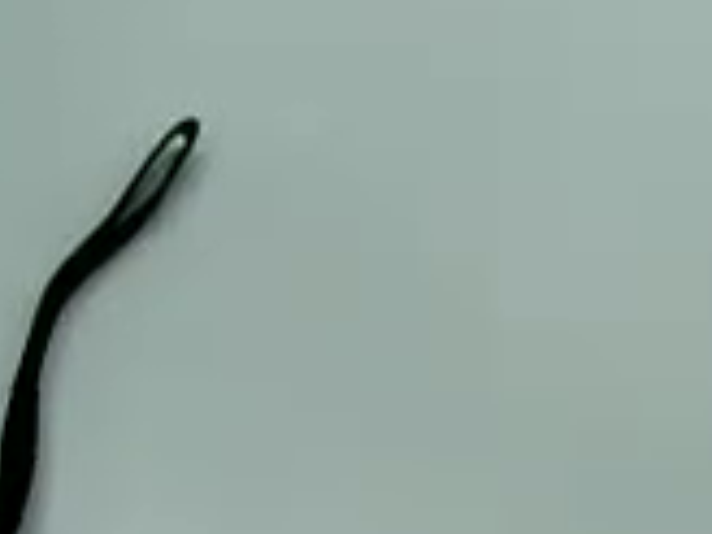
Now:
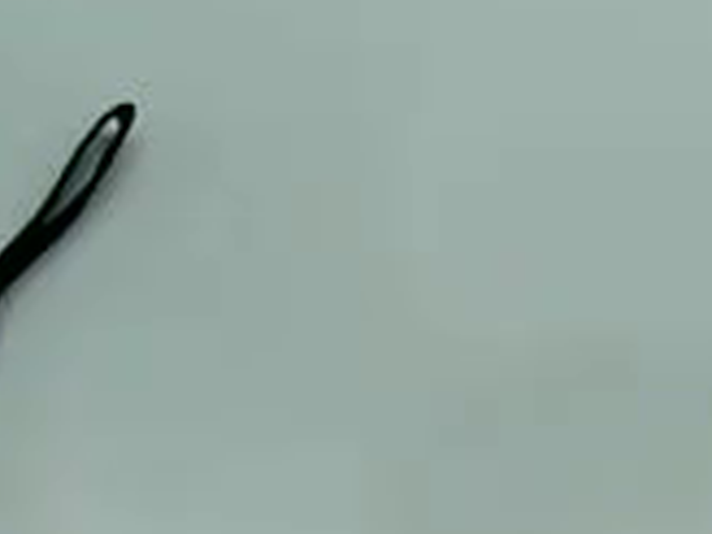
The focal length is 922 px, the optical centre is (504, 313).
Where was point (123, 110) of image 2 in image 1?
[188, 126]
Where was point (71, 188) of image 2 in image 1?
[138, 197]
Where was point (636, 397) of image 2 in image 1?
[700, 402]
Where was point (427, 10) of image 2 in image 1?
[495, 32]
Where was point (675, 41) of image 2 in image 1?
out of view
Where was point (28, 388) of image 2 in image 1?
[91, 387]
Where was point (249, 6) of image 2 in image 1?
[319, 32]
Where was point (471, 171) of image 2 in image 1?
[536, 184]
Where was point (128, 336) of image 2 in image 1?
[190, 341]
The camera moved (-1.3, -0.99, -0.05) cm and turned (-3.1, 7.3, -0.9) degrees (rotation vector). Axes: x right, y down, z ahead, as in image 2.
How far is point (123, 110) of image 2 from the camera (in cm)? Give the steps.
Match in image 1: (188, 126)
Lens distortion: too large to triangulate
Depth by eye ≈ 20.7 cm
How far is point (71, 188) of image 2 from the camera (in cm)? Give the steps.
Match in image 1: (138, 197)
Lens distortion: too large to triangulate
Depth by eye ≈ 19.5 cm
